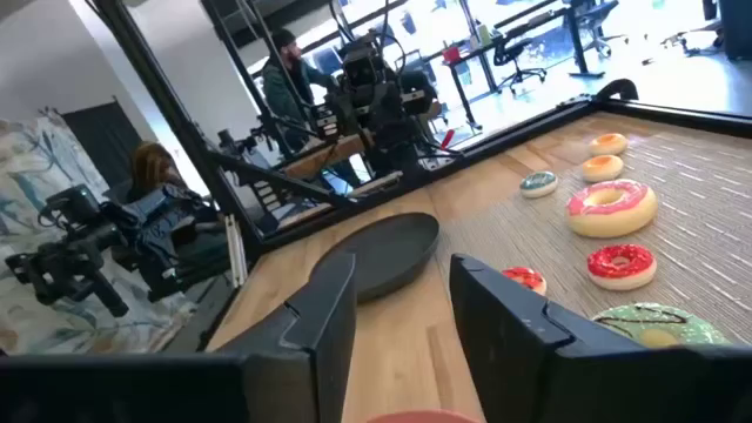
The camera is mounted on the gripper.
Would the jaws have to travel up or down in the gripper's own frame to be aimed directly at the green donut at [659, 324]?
down
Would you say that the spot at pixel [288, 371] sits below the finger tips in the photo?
yes
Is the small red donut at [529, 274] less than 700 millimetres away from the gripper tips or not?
yes
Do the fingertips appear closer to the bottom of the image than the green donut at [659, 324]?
no
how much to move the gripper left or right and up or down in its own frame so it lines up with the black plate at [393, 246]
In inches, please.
right: 0.6 inches, down: 7.3 inches
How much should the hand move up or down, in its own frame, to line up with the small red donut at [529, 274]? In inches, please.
down: 4.9 inches
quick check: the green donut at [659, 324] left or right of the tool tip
right
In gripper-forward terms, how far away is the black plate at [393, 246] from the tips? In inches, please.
16.0 inches
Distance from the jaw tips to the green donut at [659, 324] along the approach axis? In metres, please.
0.108 metres
